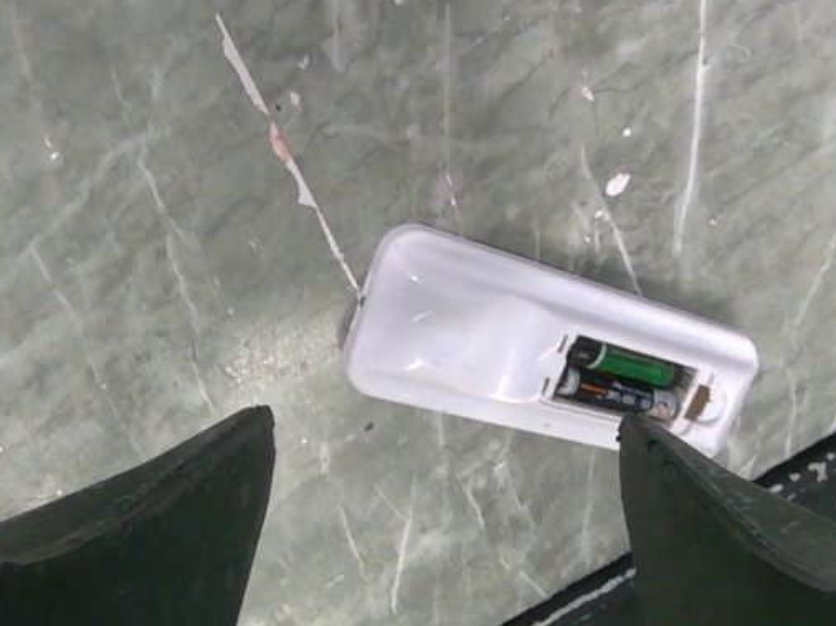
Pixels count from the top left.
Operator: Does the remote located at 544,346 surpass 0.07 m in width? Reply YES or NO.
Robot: NO.
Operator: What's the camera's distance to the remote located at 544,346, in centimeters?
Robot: 20.2 cm.
